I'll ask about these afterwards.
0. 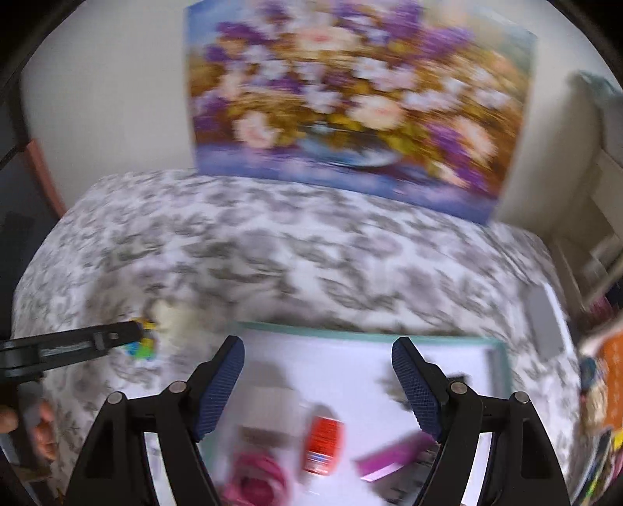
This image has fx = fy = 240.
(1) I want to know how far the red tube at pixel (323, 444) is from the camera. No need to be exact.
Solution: about 0.16 m
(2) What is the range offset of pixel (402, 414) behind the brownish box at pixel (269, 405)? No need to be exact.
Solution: about 0.04 m
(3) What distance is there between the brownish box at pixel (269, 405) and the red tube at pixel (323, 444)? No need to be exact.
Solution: about 0.06 m
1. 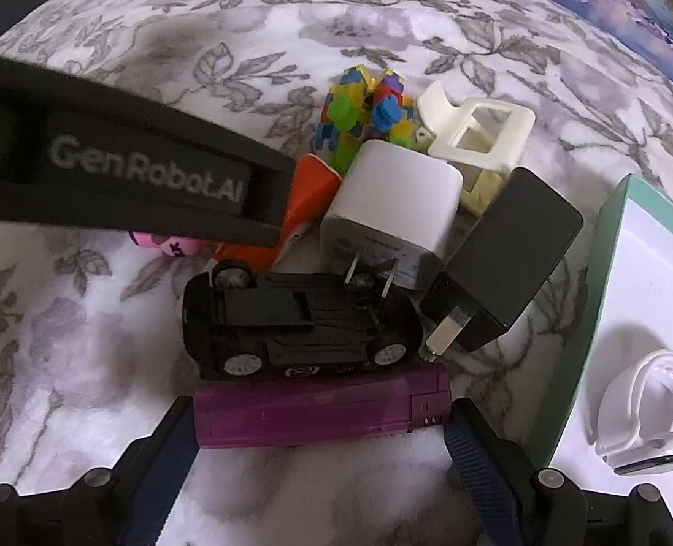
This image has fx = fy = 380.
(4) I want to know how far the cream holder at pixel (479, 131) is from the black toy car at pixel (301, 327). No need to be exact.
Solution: about 0.11 m
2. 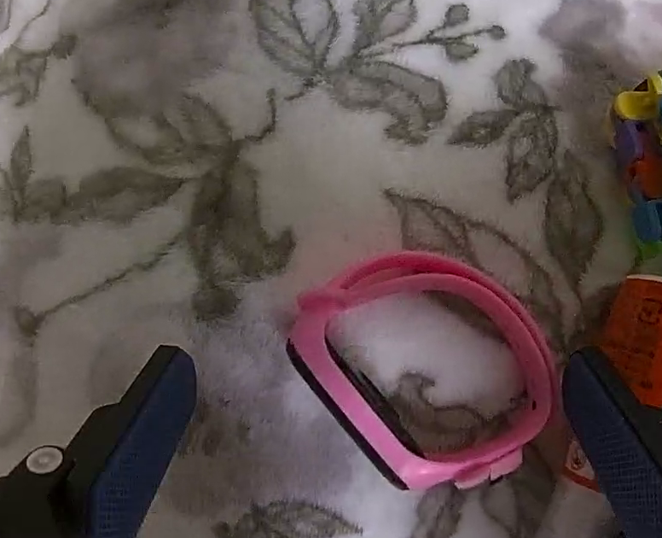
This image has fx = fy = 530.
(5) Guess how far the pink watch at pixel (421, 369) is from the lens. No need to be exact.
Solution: about 0.13 m
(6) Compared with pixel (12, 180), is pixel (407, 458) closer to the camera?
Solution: yes
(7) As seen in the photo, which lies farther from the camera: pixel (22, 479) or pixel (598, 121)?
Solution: pixel (598, 121)
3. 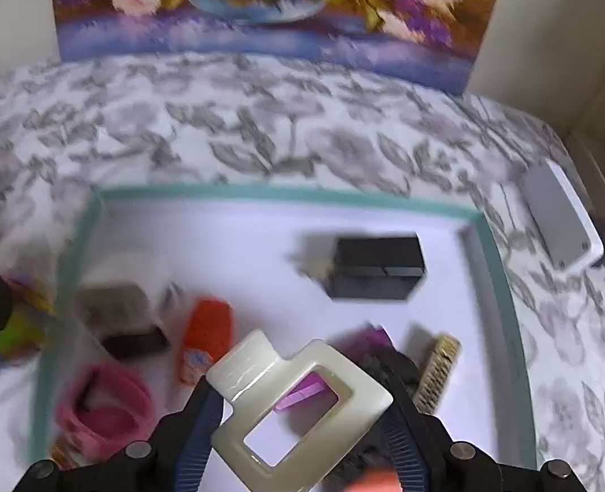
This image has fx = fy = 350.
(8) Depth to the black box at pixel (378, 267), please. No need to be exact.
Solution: about 0.19 m
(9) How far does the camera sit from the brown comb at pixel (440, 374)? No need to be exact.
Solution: about 0.18 m
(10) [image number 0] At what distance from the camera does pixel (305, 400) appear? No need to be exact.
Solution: about 0.20 m
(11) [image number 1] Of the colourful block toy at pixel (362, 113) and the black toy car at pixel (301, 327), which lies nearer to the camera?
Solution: the black toy car
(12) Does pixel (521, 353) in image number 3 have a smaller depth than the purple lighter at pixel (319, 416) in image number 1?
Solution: no
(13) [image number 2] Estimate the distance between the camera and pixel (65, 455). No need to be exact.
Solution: about 0.08 m
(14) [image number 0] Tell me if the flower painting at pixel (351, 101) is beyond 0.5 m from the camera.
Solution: no
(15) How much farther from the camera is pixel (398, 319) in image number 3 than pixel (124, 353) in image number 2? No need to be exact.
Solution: 0.08 m
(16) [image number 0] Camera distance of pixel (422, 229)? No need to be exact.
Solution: about 0.34 m
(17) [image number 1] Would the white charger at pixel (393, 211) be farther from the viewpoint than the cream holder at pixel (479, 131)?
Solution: no
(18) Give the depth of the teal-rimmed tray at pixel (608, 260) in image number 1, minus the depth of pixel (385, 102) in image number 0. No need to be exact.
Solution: -0.16 m
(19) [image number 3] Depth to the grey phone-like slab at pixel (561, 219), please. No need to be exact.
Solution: about 0.26 m
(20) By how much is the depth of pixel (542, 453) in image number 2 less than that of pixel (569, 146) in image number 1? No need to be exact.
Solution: 0.05 m
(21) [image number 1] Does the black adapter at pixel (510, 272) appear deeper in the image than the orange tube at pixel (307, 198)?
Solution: no
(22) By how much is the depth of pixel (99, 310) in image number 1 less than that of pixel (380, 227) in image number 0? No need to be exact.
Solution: 0.20 m
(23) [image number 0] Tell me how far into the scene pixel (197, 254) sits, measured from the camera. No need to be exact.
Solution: about 0.30 m
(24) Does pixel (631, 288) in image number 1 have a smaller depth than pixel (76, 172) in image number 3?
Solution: yes
